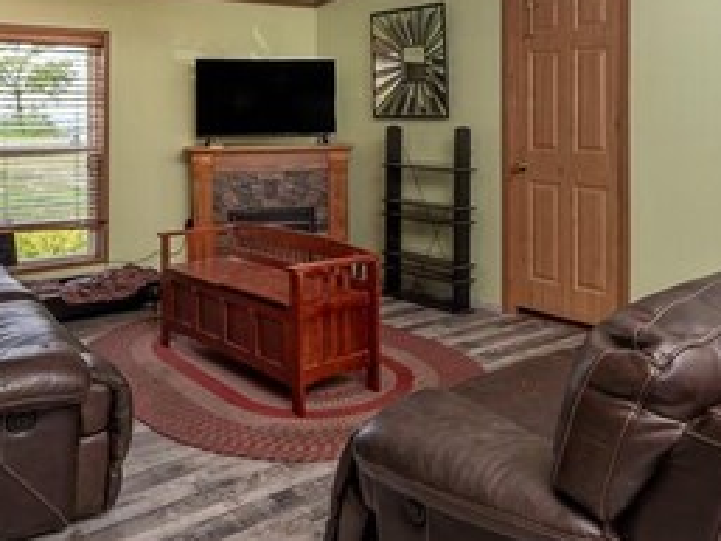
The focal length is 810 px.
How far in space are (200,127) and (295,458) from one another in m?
3.20

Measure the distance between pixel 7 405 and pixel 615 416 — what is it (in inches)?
66.0

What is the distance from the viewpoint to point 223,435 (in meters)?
3.25

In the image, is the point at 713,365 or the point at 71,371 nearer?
the point at 713,365

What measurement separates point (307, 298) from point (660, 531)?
2213 millimetres

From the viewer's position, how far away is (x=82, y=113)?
17.7 ft

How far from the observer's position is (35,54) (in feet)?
16.9

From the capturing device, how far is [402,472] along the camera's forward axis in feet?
5.89

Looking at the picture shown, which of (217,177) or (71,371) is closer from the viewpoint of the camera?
(71,371)

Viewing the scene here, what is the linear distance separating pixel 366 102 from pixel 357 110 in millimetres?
123

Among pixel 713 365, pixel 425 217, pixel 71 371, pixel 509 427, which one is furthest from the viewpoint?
pixel 425 217

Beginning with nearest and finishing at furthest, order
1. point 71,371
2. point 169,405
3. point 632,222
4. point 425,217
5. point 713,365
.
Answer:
point 713,365 → point 71,371 → point 169,405 → point 632,222 → point 425,217

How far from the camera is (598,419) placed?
4.53 feet

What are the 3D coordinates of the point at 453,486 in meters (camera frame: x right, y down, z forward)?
(0.19, 0.42, 1.68)

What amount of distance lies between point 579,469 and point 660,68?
318 centimetres

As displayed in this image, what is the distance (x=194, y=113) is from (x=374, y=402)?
3026mm

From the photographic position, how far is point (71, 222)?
545 centimetres

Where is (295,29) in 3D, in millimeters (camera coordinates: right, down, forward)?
(-504, -1928, 6193)

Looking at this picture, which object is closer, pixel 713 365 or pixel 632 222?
pixel 713 365

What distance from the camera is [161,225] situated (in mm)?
5816

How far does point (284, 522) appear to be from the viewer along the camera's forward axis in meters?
2.61

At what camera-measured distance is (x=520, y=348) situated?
4418 millimetres

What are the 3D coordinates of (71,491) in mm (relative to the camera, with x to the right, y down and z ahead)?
(-848, 634, 2520)
